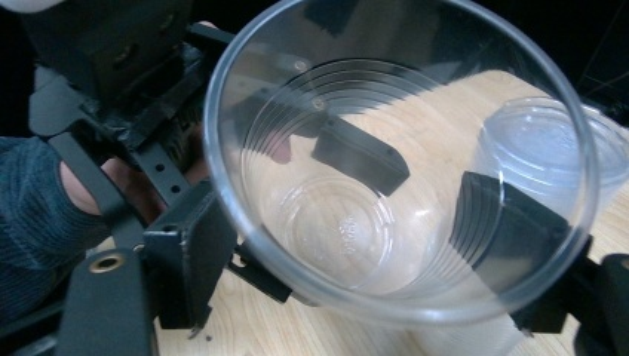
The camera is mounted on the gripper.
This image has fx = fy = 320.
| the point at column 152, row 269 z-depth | 6.3 cm |
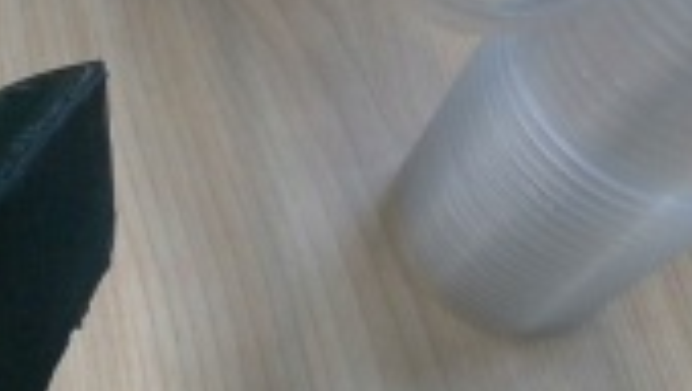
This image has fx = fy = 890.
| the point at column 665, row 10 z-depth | 15.0 cm |
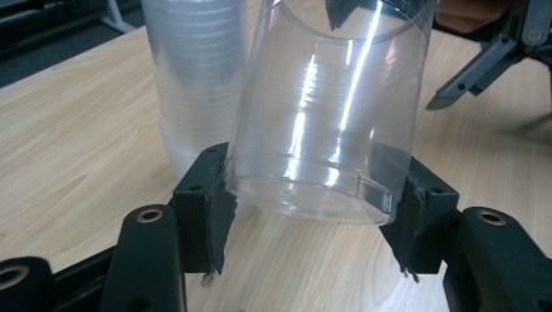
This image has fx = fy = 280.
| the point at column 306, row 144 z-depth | 7.2 cm |
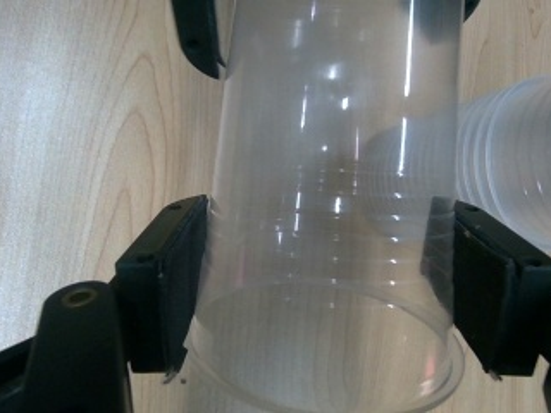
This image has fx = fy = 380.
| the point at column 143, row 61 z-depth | 18.3 cm |
